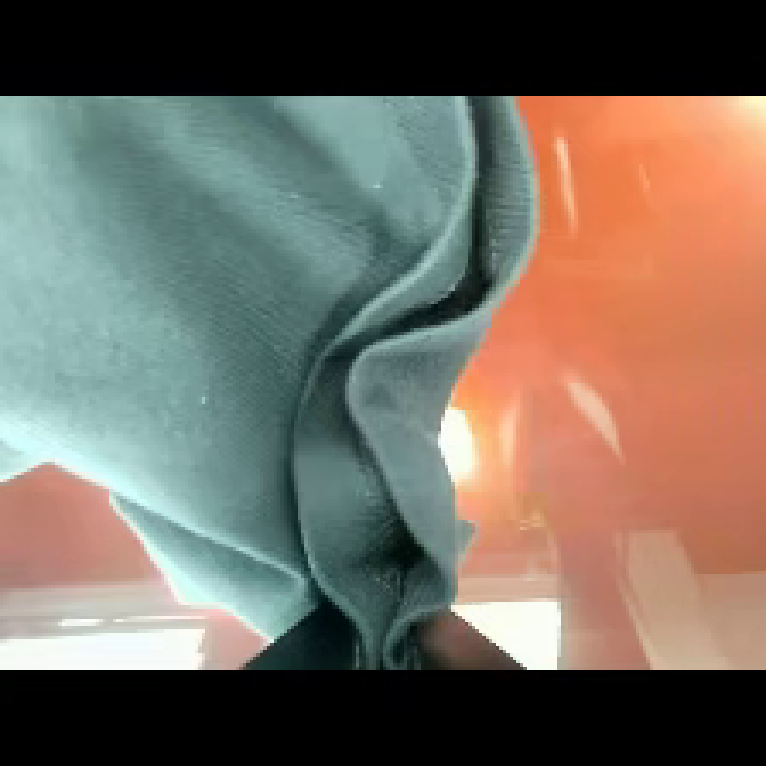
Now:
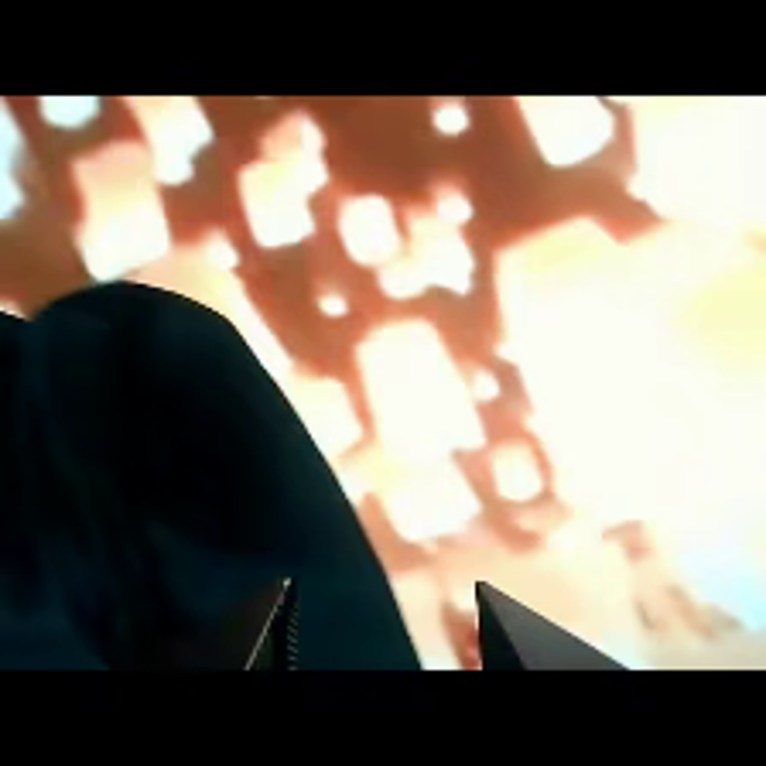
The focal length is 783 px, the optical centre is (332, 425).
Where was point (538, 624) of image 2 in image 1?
on the gripper
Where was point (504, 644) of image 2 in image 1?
on the gripper
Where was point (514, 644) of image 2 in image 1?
on the gripper
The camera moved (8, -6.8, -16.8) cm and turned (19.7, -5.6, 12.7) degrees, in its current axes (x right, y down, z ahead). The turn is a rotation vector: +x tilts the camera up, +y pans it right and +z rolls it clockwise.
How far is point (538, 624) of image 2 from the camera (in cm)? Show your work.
In image 1: it moves with the camera, so can't triangulate
Estimated depth ≈ 16.1 cm
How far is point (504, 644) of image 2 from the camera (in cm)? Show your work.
In image 1: it moves with the camera, so can't triangulate
Estimated depth ≈ 16.5 cm
